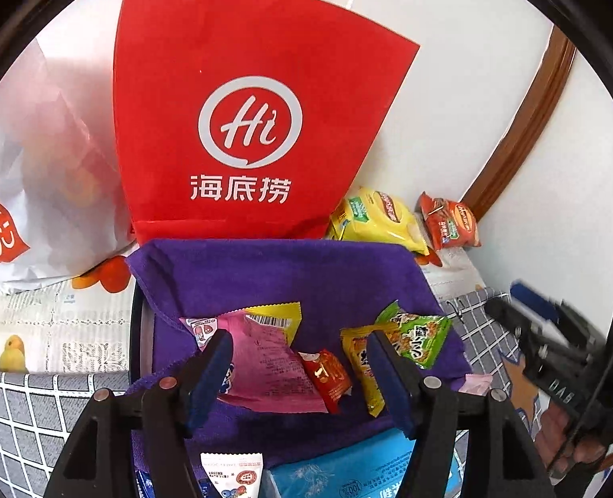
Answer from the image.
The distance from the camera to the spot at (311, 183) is 237 millimetres.
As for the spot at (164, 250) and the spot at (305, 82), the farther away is the spot at (164, 250).
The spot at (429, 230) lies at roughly 450 millimetres from the camera.
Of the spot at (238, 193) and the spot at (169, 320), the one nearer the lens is the spot at (169, 320).
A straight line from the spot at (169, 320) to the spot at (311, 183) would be 186 millimetres long.
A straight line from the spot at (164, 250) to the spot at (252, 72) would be 179 millimetres long.
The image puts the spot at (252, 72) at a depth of 142 millimetres.
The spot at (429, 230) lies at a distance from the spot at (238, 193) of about 384 millimetres.
